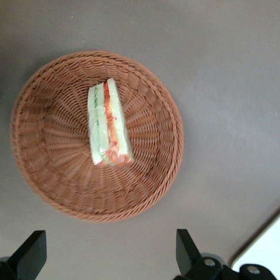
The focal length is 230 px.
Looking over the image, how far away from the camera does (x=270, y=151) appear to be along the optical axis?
424 mm

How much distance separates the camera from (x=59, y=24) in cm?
39.0

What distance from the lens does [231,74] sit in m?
0.397

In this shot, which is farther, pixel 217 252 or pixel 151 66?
pixel 217 252

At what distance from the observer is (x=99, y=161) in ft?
0.996

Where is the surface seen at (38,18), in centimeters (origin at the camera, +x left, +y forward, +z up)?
(17.3, 38.9, 20.7)

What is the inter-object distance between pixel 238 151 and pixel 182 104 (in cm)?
14.1

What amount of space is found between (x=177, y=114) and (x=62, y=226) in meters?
0.336

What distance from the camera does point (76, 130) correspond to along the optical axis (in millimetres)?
411

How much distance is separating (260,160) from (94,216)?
0.329 metres

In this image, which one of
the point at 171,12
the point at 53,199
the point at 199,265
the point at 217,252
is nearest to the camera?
the point at 199,265

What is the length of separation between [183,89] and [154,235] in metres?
0.302

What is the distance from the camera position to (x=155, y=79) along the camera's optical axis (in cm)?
34.9

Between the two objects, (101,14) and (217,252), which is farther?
(217,252)

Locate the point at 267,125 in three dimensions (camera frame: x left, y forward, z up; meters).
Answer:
(-0.236, 0.414, 0.026)

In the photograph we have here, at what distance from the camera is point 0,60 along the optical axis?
1.331 ft

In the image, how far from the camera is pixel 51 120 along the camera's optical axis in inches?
16.21

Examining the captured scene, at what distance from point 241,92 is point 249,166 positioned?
0.143m

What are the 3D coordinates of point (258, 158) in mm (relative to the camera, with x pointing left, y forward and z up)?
(-227, 428, -35)

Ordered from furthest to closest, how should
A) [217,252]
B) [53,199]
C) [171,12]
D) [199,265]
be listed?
[217,252] → [53,199] → [171,12] → [199,265]

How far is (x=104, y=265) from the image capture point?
49.3 centimetres

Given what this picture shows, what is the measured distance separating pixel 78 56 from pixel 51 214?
1.053 ft

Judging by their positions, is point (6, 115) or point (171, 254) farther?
point (171, 254)
